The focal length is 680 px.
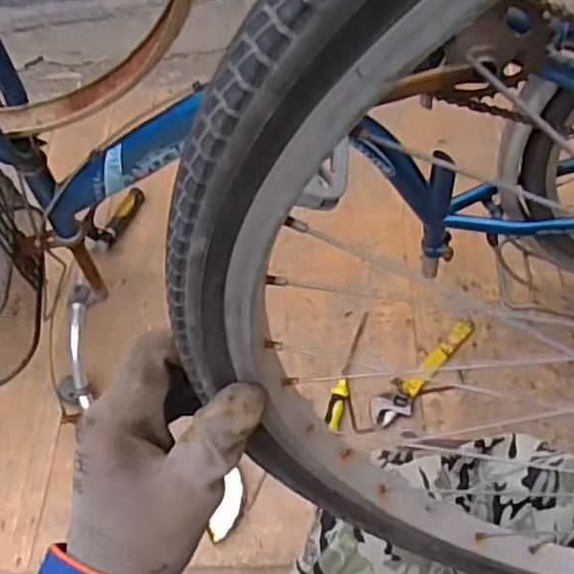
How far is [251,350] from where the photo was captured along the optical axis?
302mm

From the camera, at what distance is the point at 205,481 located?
12.73 inches

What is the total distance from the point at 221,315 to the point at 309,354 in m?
0.879

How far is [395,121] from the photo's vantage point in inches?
53.22

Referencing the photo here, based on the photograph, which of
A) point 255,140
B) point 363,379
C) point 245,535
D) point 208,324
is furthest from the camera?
point 363,379

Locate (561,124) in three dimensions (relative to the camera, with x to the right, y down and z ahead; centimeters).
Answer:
(29.7, -17.5, 71.7)

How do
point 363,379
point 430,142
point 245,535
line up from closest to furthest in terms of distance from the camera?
point 245,535 < point 363,379 < point 430,142

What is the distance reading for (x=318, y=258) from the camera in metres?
1.250

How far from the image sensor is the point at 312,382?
1.139 m

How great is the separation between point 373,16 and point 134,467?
24.1 centimetres

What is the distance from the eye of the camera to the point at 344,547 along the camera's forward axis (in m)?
0.568

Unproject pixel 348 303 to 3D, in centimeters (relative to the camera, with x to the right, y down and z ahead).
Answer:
(10.6, 2.9, 118.0)

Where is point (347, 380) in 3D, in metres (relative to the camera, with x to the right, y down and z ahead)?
(0.097, 0.151, 1.101)

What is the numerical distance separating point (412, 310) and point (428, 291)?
0.151 feet

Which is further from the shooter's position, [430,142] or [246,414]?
[430,142]

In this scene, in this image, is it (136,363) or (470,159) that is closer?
(136,363)

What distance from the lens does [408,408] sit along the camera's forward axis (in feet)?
3.523

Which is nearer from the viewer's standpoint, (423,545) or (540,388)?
(423,545)

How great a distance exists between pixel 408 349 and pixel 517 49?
0.611 m

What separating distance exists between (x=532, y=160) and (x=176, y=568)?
0.638m

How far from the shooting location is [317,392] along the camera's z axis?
1134mm

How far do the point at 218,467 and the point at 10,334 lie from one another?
0.957m

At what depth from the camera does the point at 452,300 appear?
3.806ft
